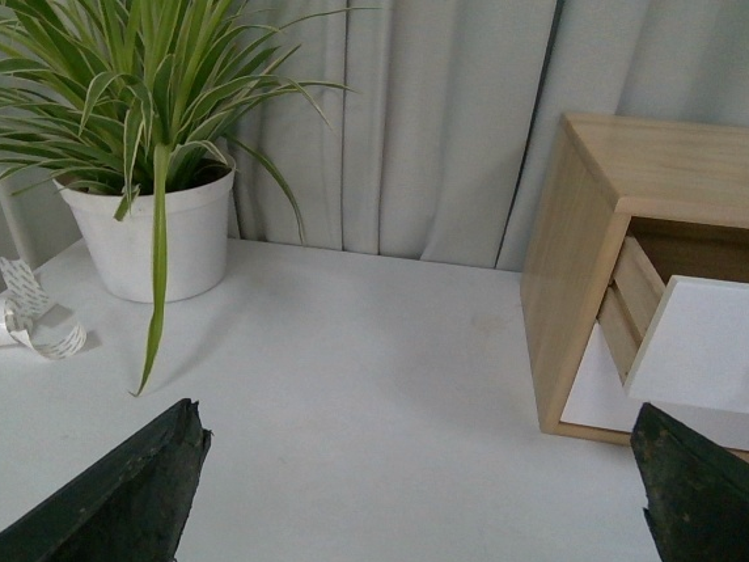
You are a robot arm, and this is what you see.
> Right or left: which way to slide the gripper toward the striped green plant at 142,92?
left
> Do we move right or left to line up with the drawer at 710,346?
right
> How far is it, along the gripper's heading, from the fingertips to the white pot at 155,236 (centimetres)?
around 32.7 cm
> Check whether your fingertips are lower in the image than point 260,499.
no
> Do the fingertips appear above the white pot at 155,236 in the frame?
no
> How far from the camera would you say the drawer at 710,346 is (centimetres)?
around 27.6 cm
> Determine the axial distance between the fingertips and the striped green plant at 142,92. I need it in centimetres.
around 32.0 cm
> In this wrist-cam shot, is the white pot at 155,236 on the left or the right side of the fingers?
left
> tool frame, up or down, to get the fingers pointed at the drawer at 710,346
down
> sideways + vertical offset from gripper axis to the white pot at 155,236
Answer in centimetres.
left by 18.0 cm, down by 8.6 cm
